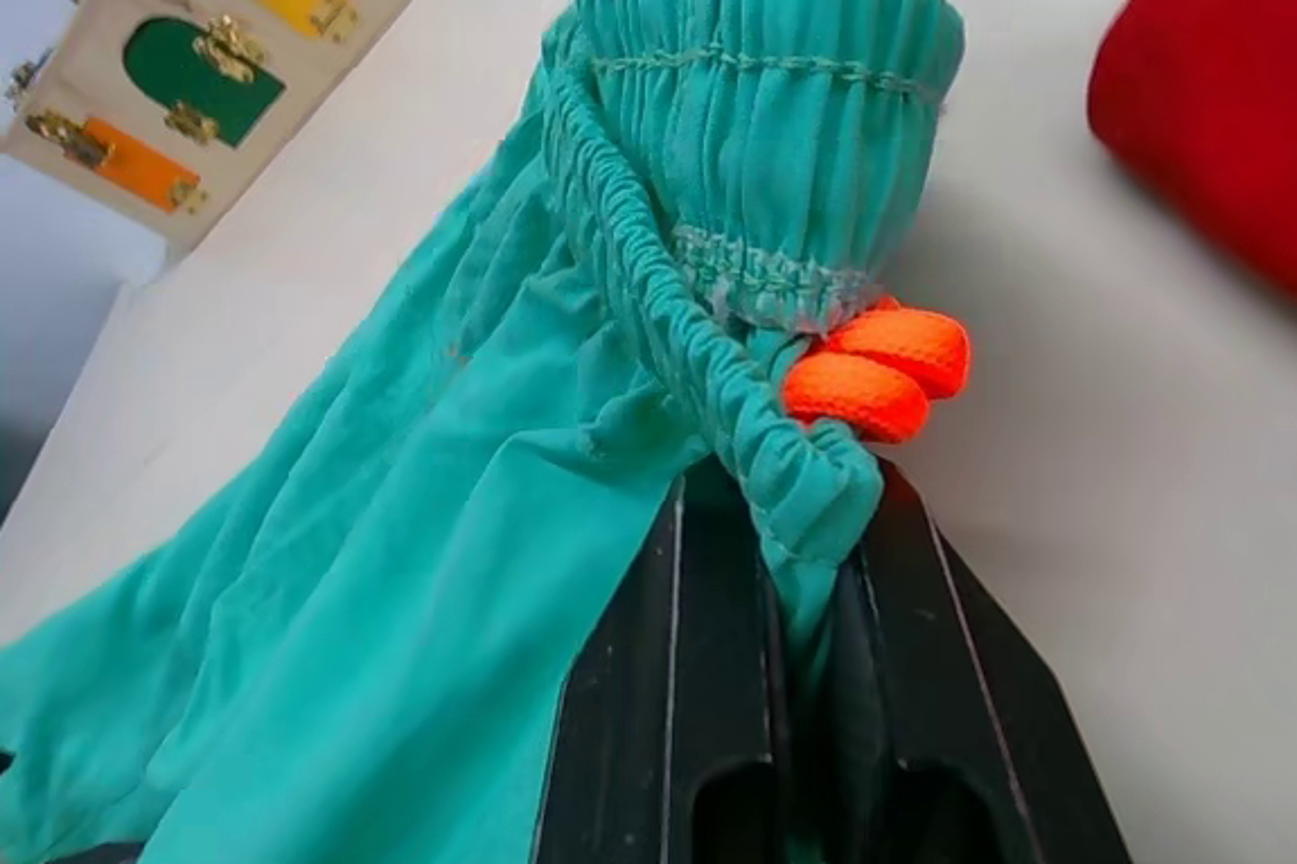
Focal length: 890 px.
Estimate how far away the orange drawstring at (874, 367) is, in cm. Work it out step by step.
Physical span ≈ 1.1 cm
Edge pixels: (837, 330), (926, 420)
Span in the image = √((926 − 837)² + (420 − 330)²) = 127 px
Depth = focal length × physical span / span in the image = 890 × 1.1 / 127 = 7.7 cm
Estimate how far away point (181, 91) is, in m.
0.561
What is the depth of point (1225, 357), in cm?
9.8
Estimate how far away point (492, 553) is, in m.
0.114
